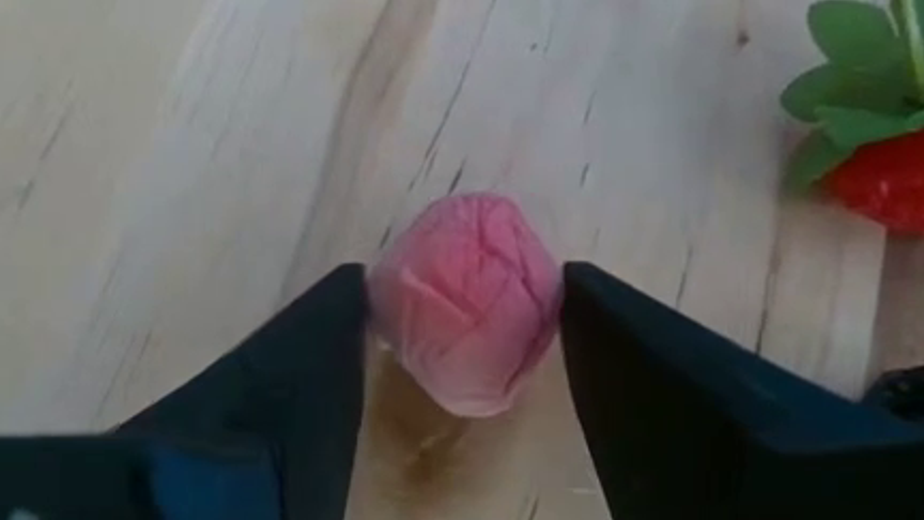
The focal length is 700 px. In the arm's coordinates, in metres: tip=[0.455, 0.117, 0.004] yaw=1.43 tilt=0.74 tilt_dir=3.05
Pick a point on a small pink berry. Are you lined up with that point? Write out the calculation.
Small pink berry: pixel (463, 300)
Going straight down, the gripper lands at: (471, 293)
Error right in the image: about -0.003 m
Error up in the image: about -0.003 m
Image right, in the arm's axes = (cos(yaw), sin(yaw)) = (cos(1.43), sin(1.43)) = (0.140, 0.990)
Image up, in the arm's axes = (-sin(yaw), cos(yaw)) = (-0.990, 0.140)
Move = error right * image right + error up * image up = -0.003 * (0.140, 0.990) + (-0.003) * (-0.990, 0.140) = (0.003, -0.003) m
New position = tip + move = (0.455, 0.117) + (0.003, -0.003) = (0.458, 0.114) m
Distance to move = sqrt(0.003^2 + (-0.003)^2) = 0.004 m
Lined up (within 0.02 m)? 0.004 < 0.02, so yes
